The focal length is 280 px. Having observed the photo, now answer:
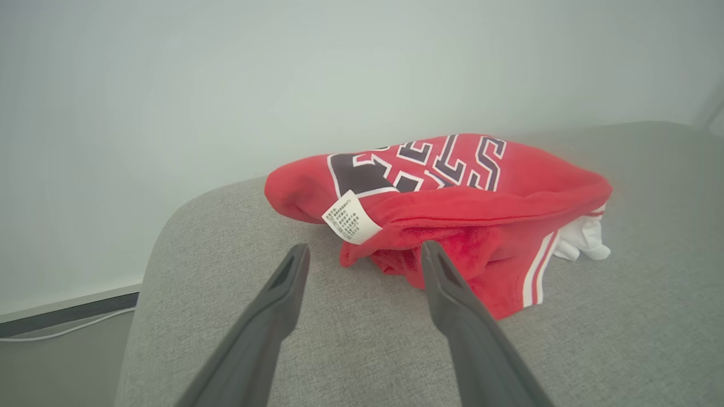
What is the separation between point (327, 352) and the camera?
170mm

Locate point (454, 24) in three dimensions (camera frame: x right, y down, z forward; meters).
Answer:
(0.156, -0.339, 0.457)

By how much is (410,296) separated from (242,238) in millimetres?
163

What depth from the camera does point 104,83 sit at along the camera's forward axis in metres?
0.36

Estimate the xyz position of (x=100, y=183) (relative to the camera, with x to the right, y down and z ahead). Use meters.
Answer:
(-0.432, -0.070, 0.444)

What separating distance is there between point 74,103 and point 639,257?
66.2 centimetres

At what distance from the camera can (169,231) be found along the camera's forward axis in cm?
30.6

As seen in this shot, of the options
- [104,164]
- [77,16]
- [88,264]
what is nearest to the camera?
[77,16]

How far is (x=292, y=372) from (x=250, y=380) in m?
0.12

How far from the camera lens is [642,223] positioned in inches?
9.12

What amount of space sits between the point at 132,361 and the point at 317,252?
153 millimetres

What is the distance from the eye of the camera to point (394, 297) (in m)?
0.20

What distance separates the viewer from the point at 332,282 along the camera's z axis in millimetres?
209

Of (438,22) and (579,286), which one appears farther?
(438,22)

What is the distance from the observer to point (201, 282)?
228 millimetres

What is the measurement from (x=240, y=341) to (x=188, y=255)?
237 mm

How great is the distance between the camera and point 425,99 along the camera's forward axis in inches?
21.28

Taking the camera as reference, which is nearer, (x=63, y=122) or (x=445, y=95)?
(x=63, y=122)

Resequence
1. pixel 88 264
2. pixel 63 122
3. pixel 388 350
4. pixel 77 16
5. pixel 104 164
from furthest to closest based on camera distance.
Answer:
pixel 88 264 → pixel 104 164 → pixel 63 122 → pixel 77 16 → pixel 388 350

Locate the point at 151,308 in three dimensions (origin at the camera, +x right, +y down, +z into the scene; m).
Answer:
(-0.174, 0.069, 0.225)

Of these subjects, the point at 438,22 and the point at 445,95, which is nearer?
the point at 438,22

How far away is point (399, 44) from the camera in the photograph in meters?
0.46

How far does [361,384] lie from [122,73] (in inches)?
19.19
